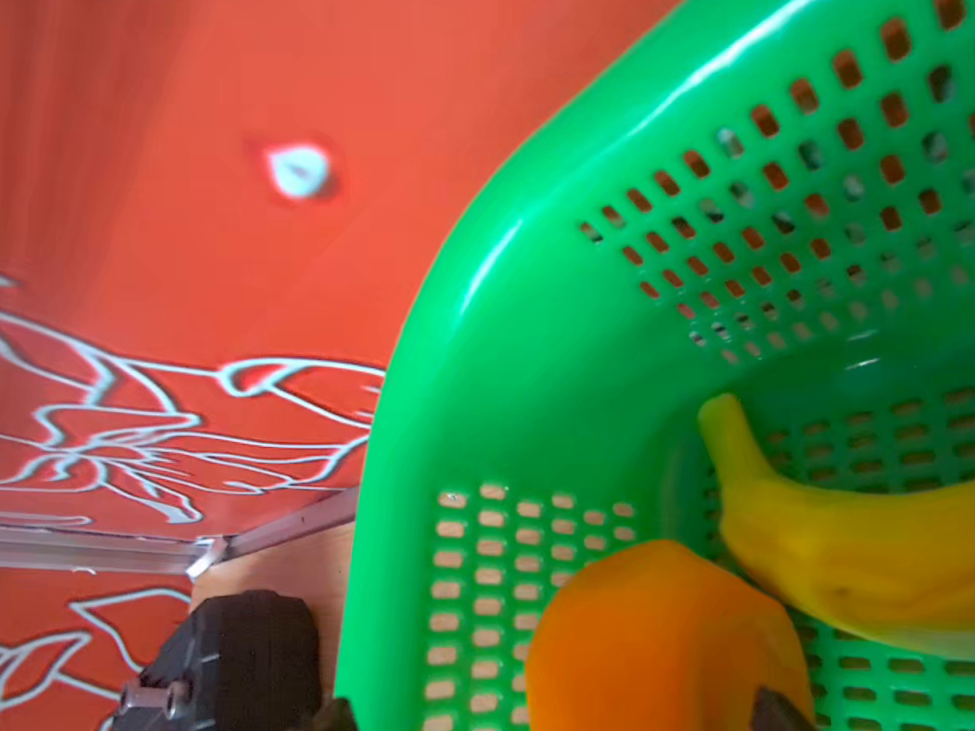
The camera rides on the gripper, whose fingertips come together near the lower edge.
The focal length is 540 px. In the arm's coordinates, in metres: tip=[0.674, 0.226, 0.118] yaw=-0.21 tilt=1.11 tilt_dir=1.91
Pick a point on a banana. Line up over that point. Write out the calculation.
Banana: at (972, 548)
Where the gripper would land: (632, 711)
Offset right in the image ≈ 0.058 m
Offset up in the image ≈ 0.027 m
Image right, in the arm's axes = (cos(yaw), sin(yaw)) = (cos(-0.21), sin(-0.21)) = (0.978, -0.208)
Image up, in the arm's axes = (-sin(yaw), cos(yaw)) = (0.208, 0.978)
Move = offset right × image right + offset up × image up = 0.058 × (0.978, -0.208) + 0.027 × (0.208, 0.978) = (0.062, 0.014) m
Goal = tip + move = (0.674, 0.226) + (0.062, 0.014) = (0.736, 0.240) m
Distance to move = √(0.062² + 0.014²) = 0.064 m
Lined up already (within 0.02 m)? 0.064 ≥ 0.02, so no
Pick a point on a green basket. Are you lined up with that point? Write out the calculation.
Green basket: at (556, 284)
Where the gripper would land: (632, 711)
Offset right in the image ≈ -0.008 m
Offset up in the image ≈ 0.093 m
Image right, in the arm's axes = (cos(yaw), sin(yaw)) = (cos(-0.21), sin(-0.21)) = (0.978, -0.208)
Image up, in the arm's axes = (-sin(yaw), cos(yaw)) = (0.208, 0.978)
Move = offset right × image right + offset up × image up = -0.008 × (0.978, -0.208) + 0.093 × (0.208, 0.978) = (0.012, 0.093) m
Goal = tip + move = (0.674, 0.226) + (0.012, 0.093) = (0.686, 0.319) m
Distance to move = √(0.012² + 0.093²) = 0.094 m
Lined up (within 0.02 m)? 0.094 ≥ 0.02, so no
